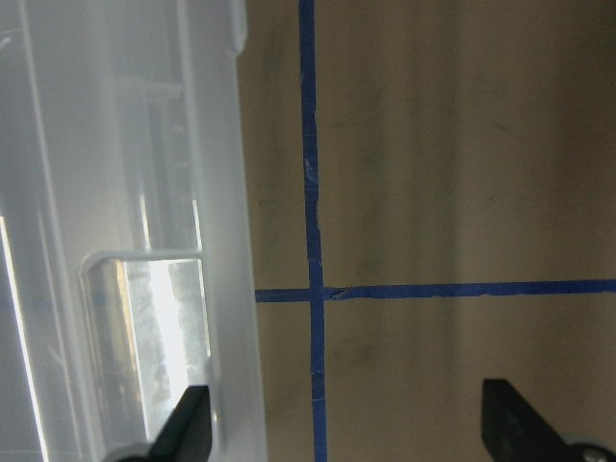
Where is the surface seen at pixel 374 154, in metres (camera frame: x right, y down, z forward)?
(0.044, -0.052, 0.305)

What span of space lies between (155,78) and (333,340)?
0.220 metres

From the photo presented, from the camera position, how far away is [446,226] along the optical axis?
313mm

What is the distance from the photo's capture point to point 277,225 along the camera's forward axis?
12.42 inches

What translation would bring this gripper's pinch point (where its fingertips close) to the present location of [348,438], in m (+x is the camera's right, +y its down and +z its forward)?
(0.018, 0.103, 0.187)

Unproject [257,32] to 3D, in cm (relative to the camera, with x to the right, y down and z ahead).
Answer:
(-3.4, -12.9, 29.1)

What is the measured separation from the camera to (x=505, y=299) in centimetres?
32.3

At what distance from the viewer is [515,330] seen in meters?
0.327

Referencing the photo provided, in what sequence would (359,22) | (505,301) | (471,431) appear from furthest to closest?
(471,431) > (505,301) > (359,22)

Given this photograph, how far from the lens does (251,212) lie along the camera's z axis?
0.314 m

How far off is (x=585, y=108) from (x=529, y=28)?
65 millimetres

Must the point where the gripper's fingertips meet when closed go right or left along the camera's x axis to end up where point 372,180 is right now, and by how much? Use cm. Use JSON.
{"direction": "right", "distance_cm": 3.1}

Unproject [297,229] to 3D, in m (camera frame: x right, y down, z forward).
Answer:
(-0.009, -0.001, 0.316)

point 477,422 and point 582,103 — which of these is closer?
point 582,103

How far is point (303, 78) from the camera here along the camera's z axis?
0.296 m

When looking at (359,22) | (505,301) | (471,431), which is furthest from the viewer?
(471,431)

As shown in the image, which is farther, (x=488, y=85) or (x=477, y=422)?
(x=477, y=422)

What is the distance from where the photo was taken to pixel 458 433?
1.131ft

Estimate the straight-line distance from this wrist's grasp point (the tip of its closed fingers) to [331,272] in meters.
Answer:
0.164

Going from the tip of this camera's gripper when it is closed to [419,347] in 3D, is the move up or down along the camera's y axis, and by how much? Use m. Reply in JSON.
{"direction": "down", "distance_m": 0.029}

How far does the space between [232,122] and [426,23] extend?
5.59 inches

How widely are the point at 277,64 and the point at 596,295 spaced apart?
27.7 centimetres

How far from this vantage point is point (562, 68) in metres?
0.292

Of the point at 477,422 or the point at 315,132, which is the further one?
the point at 477,422

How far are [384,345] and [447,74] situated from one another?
0.637 feet

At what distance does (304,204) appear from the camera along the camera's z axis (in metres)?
0.312

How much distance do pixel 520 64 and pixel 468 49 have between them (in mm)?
36
